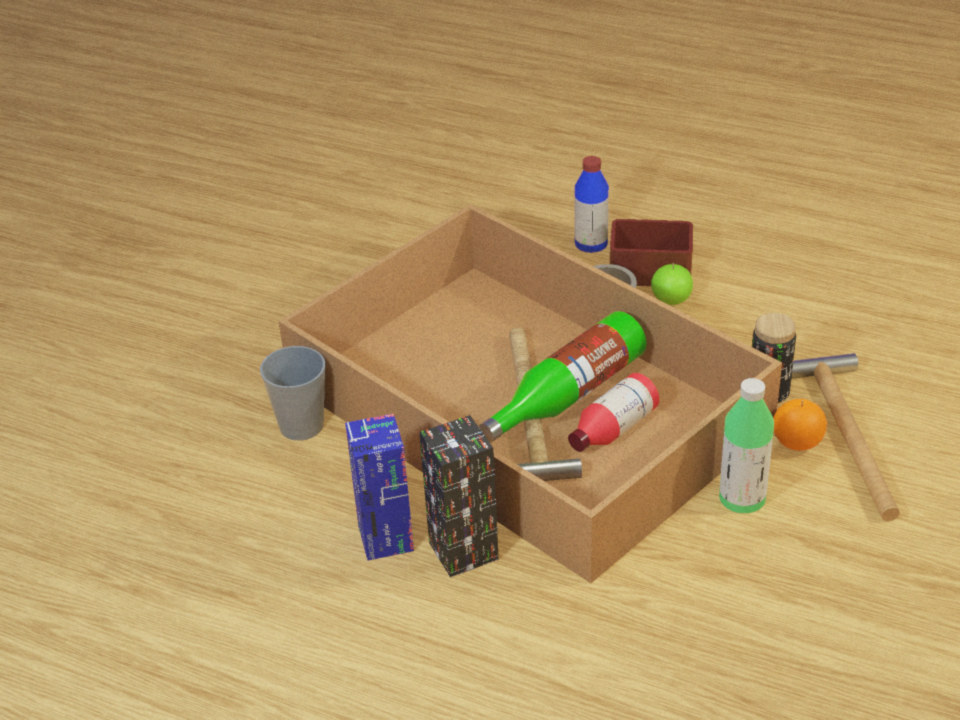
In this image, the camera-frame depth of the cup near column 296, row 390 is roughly 2.15 metres.
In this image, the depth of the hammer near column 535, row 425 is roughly 2.19 metres.
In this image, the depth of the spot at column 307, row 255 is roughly 2.58 metres.
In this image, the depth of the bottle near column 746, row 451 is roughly 2.01 metres.
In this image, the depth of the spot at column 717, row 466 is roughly 2.12 metres.
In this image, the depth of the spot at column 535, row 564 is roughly 2.02 metres.
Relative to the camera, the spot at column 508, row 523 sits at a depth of 2.07 metres.
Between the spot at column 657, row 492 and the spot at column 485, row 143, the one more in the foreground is the spot at column 657, row 492.
